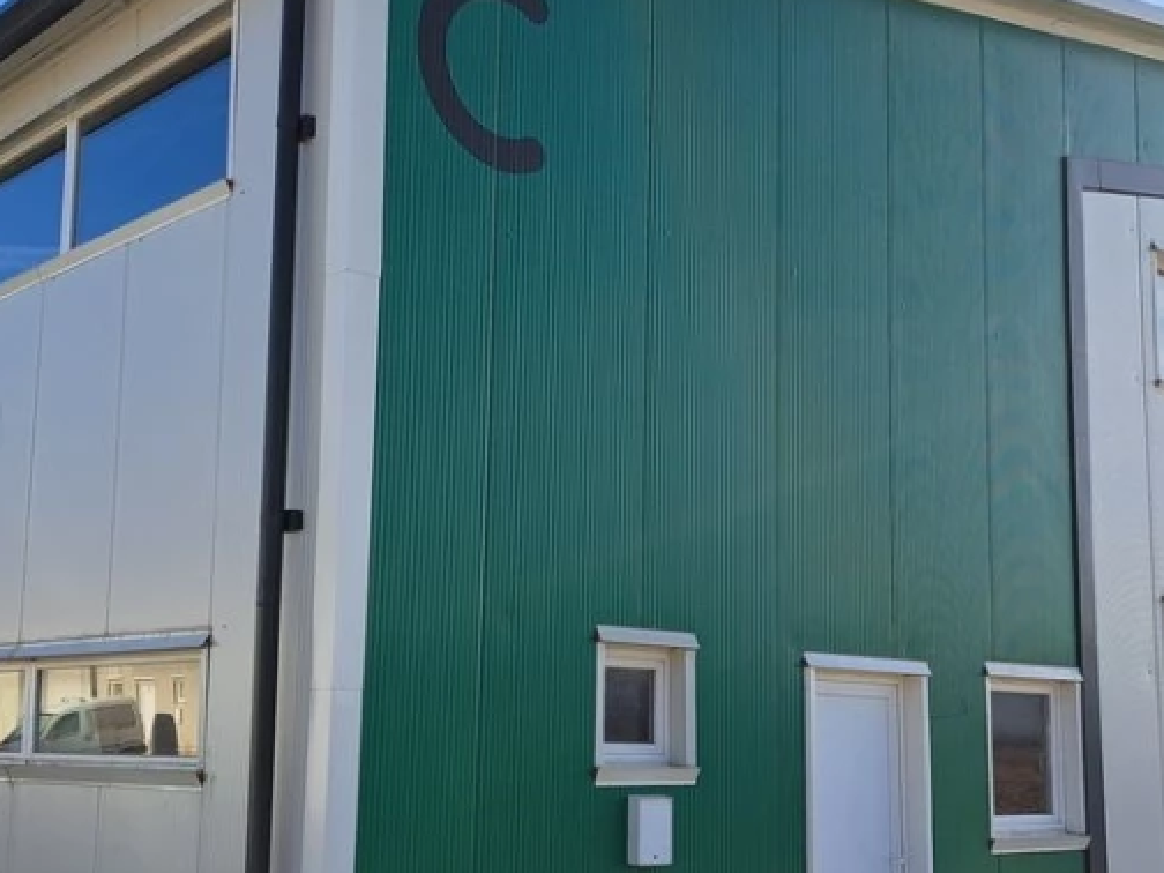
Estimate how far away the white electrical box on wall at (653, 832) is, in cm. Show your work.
Endpoints: (650, 794), (650, 869)
Real size ≈ 36.2 cm
Size in pixels = 869 − 794 = 75 px
Focal length ≈ 1570 px
Depth = focal length × real size / size in pixels = 1570 × 36.2 / 75 = 757.8 cm
